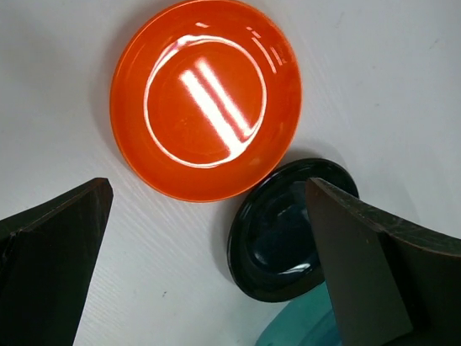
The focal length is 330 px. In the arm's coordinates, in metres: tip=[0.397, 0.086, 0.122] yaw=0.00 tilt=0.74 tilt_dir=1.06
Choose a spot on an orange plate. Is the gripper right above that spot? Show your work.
Orange plate: at (206, 88)
Where the gripper would land: (153, 137)
Offset right in the image ≈ 0.043 m
Offset up in the image ≈ 0.034 m
Image right, in the arm's axes = (cos(yaw), sin(yaw)) = (cos(0.00), sin(0.00)) = (1.000, 0.000)
Image up, in the arm's axes = (-sin(yaw), cos(yaw)) = (0.000, 1.000)
Move = offset right × image right + offset up × image up = 0.043 × (1.000, 0.000) + 0.034 × (0.000, 1.000) = (0.043, 0.034) m
New position = tip + move = (0.397, 0.086) + (0.043, 0.034) = (0.440, 0.120) m
Length of the move = √(0.043² + 0.034²) = 0.055 m
Lined up (within 0.02 m)? 0.055 ≥ 0.02, so no
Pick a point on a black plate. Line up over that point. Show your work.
Black plate: at (273, 262)
Where the gripper would land: (153, 137)
Offset right in the image ≈ 0.111 m
Offset up in the image ≈ -0.136 m
Image right, in the arm's axes = (cos(yaw), sin(yaw)) = (cos(0.00), sin(0.00)) = (1.000, 0.000)
Image up, in the arm's axes = (-sin(yaw), cos(yaw)) = (0.000, 1.000)
Move = offset right × image right + offset up × image up = 0.111 × (1.000, 0.000) + (-0.136) × (0.000, 1.000) = (0.111, -0.136) m
New position = tip + move = (0.397, 0.086) + (0.111, -0.136) = (0.508, -0.050) m
Length of the move = √(0.111² + (-0.136)²) = 0.176 m
Lined up already (within 0.02 m)? 0.176 ≥ 0.02, so no
